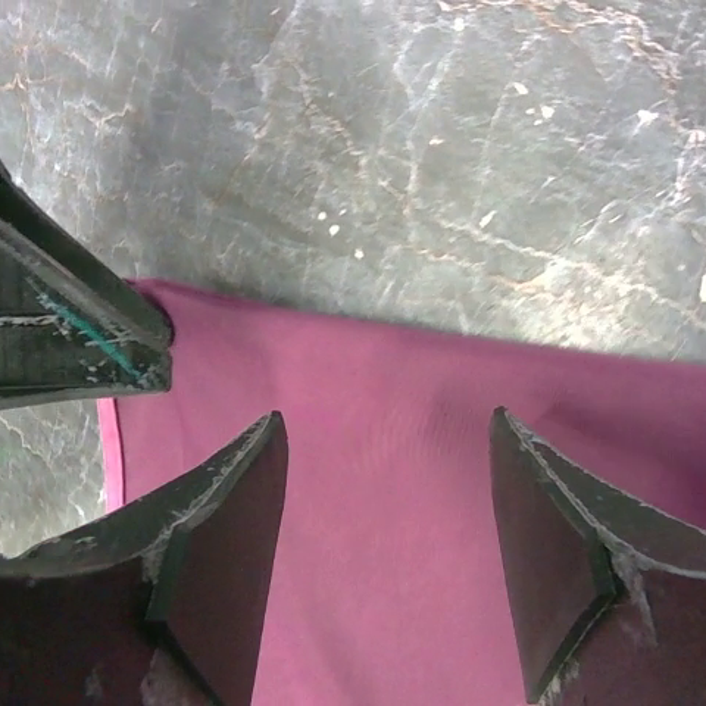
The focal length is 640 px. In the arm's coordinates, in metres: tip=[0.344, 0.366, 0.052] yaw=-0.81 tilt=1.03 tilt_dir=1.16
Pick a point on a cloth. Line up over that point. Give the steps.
Cloth: at (390, 628)
Where the gripper would land: (465, 416)
Error right in the picture: about -0.027 m
Error up in the picture: about -0.068 m
Picture right, in the arm's axes = (cos(yaw), sin(yaw)) = (cos(-0.81), sin(-0.81)) = (0.689, -0.724)
Picture up, in the arm's axes = (-sin(yaw), cos(yaw)) = (0.724, 0.689)
Move = error right * picture right + error up * picture up = -0.027 * (0.689, -0.724) + (-0.068) * (0.724, 0.689) = (-0.068, -0.027) m
Goal = tip + move = (0.344, 0.366) + (-0.068, -0.027) = (0.276, 0.339) m
Distance to move = sqrt((-0.068)^2 + (-0.027)^2) = 0.073 m
Lined up already (within 0.02 m)? 0.073 >= 0.02, so no
